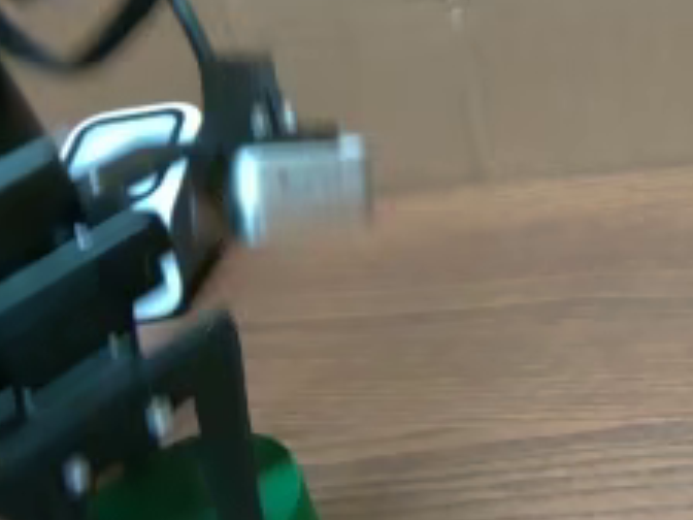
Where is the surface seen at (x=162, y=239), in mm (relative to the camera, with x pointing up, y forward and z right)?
(5, 247, -42)

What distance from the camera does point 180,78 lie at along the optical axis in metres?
0.695

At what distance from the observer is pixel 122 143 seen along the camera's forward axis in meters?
0.616

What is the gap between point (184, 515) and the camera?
256mm

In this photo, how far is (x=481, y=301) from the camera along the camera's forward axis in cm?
51.5

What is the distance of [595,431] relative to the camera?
1.303ft

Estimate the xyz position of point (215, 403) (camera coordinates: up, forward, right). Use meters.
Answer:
(-0.034, 0.245, -0.030)

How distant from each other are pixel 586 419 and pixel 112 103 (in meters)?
0.446

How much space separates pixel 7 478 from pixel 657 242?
387 mm

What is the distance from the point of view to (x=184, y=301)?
58.6 cm

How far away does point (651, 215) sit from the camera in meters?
0.553

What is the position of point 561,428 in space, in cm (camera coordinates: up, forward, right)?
(-6.9, 40.5, 8.9)

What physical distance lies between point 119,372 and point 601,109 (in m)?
0.438

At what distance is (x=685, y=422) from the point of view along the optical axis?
388 mm

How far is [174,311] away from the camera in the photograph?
1.913 feet

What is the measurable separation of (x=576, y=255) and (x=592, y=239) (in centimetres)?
2.0
